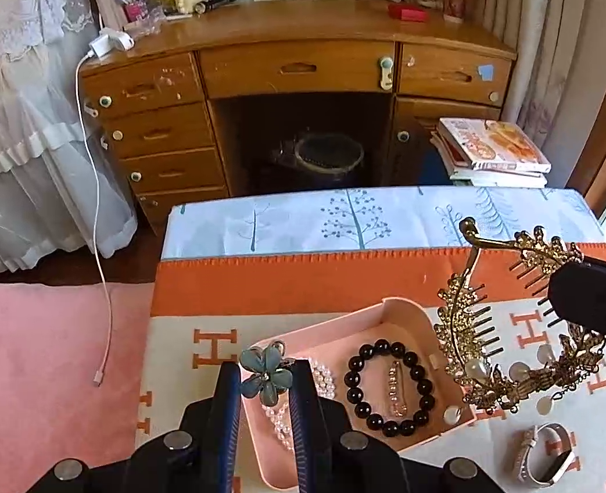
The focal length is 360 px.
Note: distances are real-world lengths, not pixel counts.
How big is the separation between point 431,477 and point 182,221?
44.1cm

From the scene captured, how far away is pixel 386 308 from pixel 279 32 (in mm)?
729

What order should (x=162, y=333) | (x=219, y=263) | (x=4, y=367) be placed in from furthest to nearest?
1. (x=4, y=367)
2. (x=219, y=263)
3. (x=162, y=333)

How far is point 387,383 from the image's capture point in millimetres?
311

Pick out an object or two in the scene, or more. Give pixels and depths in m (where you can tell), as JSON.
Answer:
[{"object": "blue flower clip", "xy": [265, 380], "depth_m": 0.116}, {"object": "pink box", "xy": [406, 308], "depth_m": 0.322}, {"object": "watch", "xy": [548, 456]}, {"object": "black bead bracelet", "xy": [388, 389]}, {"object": "gold hair comb", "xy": [460, 327]}]

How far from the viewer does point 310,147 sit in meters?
1.247

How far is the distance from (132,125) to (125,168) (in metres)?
0.184

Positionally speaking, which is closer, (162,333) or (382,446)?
(382,446)

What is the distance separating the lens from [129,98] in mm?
842

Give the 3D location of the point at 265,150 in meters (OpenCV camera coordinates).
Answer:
(-0.129, -0.347, 1.251)

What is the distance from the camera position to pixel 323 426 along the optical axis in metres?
0.083

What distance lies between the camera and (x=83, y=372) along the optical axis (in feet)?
1.459

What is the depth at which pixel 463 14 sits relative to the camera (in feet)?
2.799

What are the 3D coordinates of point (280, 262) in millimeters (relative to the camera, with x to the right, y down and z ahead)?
(-26, 18, 404)

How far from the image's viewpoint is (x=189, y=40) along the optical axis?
77.5cm

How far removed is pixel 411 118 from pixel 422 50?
210 mm

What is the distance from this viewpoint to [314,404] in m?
0.092

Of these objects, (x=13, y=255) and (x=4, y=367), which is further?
(x=13, y=255)
